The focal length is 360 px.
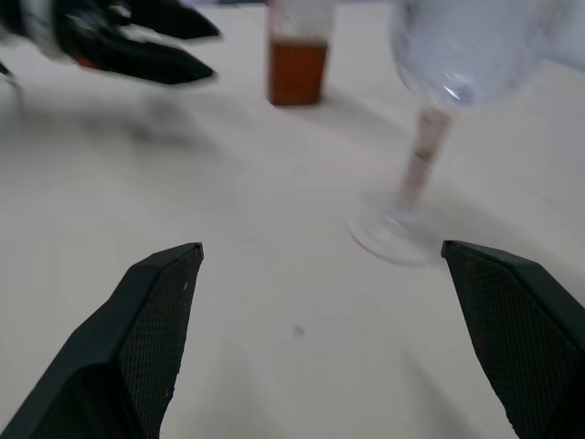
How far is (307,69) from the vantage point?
1.098 ft

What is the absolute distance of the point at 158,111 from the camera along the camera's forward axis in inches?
11.97

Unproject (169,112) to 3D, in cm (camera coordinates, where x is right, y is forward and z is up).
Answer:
(-10.1, 30.5, 9.1)

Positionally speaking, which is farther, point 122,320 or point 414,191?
point 414,191

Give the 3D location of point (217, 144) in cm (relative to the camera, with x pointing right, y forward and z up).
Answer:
(-5.5, 27.7, 5.8)

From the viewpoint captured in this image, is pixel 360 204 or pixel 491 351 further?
pixel 360 204

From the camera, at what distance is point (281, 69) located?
0.33 metres

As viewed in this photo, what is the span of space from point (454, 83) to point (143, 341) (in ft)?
0.53

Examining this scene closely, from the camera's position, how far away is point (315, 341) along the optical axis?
0.16 meters

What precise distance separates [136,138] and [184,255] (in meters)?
0.21

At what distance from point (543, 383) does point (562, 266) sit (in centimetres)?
19.0

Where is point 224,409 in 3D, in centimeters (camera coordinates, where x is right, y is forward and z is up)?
(-2.2, 12.5, -6.6)

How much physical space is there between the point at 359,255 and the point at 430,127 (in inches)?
3.10

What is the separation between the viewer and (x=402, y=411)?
0.448ft

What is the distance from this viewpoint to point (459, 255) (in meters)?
0.10

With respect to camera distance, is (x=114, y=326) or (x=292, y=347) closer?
(x=114, y=326)

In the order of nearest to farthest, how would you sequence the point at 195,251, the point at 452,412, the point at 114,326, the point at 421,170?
the point at 114,326 → the point at 195,251 → the point at 452,412 → the point at 421,170

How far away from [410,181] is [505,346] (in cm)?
16.0

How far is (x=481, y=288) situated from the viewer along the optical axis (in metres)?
0.08

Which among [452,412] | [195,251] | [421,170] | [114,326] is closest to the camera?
[114,326]

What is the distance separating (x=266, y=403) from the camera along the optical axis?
133mm

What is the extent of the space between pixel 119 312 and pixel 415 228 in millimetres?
197

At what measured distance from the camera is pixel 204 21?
31.3cm
